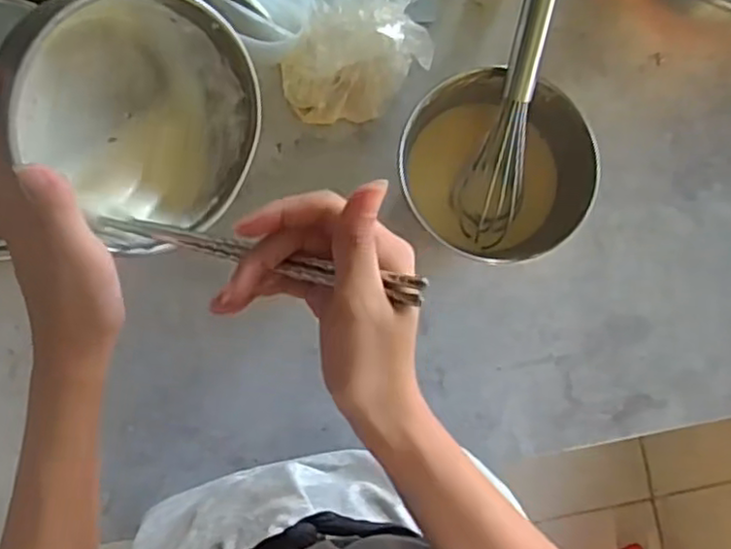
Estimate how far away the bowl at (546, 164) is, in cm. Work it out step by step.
Endpoints: (397, 164), (599, 164)
Actual size ≈ 17.4 cm
Apparent size = 599 − 397 = 202 px
Focal length ≈ 680 px
Distance = focal length × actual size ÷ apparent size = 680 × 17.4 ÷ 202 = 58.6 cm
